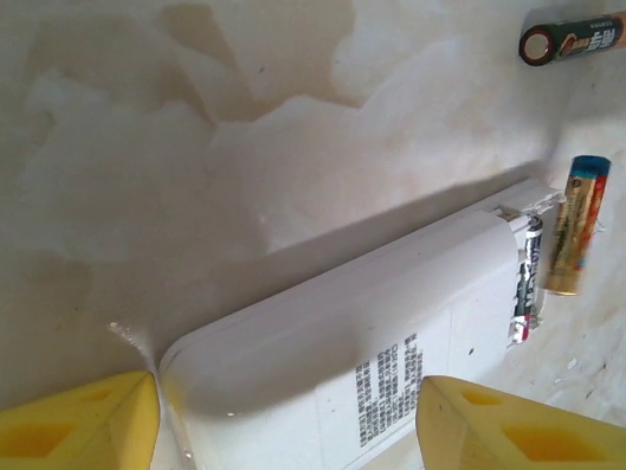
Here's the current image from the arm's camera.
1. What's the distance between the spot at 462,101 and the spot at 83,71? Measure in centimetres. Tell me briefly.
Roughly 9.0 centimeters.
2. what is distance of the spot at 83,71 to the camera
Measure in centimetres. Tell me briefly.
About 6.9 centimeters.
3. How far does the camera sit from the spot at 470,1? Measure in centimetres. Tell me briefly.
11.1 centimeters.
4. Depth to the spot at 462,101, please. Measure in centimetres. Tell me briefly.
I'd estimate 12.0 centimeters.
